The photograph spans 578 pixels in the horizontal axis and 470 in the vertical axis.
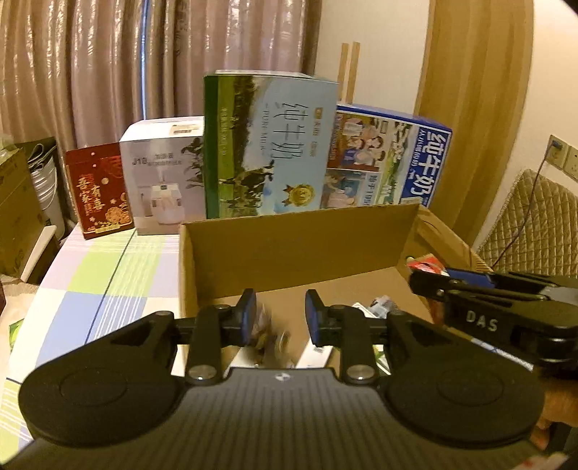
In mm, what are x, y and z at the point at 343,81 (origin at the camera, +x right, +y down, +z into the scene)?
(217, -531, 844)

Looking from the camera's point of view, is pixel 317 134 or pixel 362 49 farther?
pixel 362 49

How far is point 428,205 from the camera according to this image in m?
0.565

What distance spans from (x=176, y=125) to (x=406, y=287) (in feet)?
1.502

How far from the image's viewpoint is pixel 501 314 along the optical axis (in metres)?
0.088

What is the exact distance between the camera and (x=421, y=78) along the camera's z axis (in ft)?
1.614

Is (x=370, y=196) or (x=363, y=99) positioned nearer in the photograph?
(x=370, y=196)

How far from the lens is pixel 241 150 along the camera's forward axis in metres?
0.398

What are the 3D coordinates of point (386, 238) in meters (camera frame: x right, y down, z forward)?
(0.158, 0.013, 0.387)

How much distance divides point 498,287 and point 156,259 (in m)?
0.448

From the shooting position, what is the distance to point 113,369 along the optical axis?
52mm

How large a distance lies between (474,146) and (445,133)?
0.915ft

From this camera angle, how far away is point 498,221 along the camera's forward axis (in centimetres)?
69.8

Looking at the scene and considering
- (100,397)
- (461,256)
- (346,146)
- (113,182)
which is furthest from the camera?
(346,146)

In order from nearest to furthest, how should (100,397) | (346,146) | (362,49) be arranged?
(100,397) → (346,146) → (362,49)

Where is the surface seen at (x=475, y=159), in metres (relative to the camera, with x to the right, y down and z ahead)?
(0.590, -0.215, 0.650)

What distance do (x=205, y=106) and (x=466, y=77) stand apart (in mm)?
643

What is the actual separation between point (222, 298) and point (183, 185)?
0.629 feet

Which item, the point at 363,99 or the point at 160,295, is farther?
the point at 363,99

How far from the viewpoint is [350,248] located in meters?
0.375

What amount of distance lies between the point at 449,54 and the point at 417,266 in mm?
598

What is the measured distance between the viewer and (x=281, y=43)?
3.541 feet

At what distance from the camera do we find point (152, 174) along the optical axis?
0.386 m
